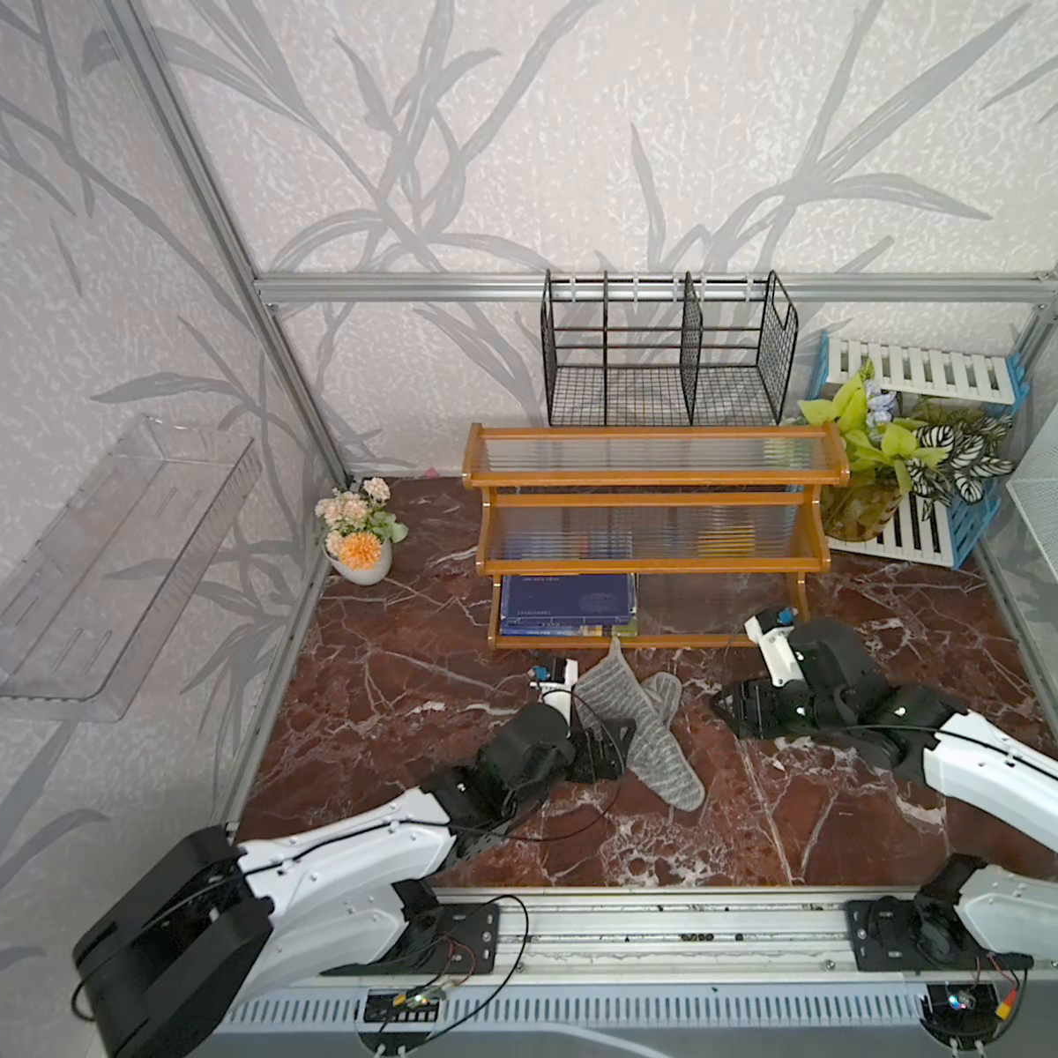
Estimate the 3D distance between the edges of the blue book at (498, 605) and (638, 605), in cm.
21.6
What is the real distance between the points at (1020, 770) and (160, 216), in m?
1.093
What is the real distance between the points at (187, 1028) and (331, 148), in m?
0.918
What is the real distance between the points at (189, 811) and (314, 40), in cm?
95.4
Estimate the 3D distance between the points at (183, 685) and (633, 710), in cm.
59.1
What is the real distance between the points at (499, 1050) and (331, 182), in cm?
106.8
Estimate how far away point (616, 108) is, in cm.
80.7
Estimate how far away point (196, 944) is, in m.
0.413
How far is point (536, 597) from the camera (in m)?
1.009
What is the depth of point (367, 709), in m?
0.941
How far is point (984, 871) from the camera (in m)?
0.652
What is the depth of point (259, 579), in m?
1.015
